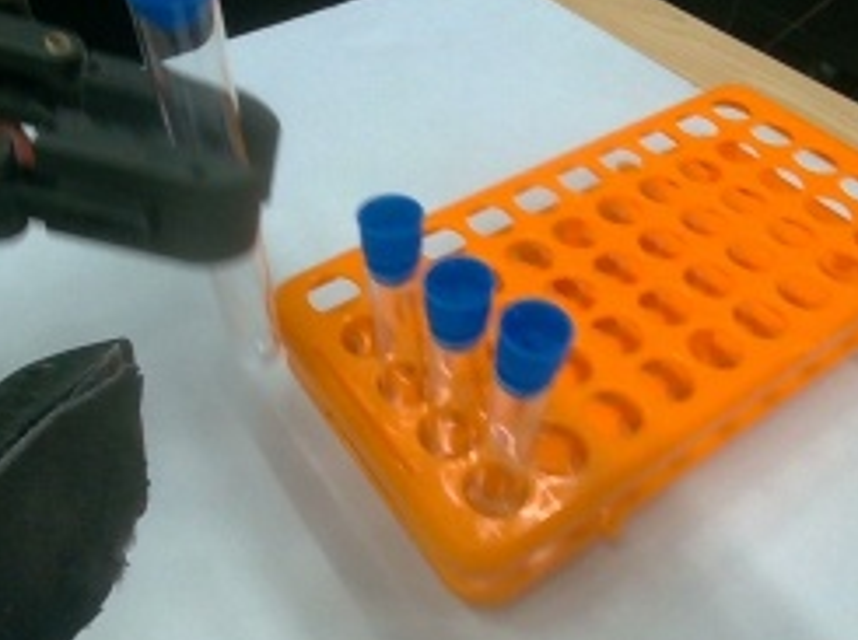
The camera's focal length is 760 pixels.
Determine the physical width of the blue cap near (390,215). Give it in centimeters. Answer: 1.4
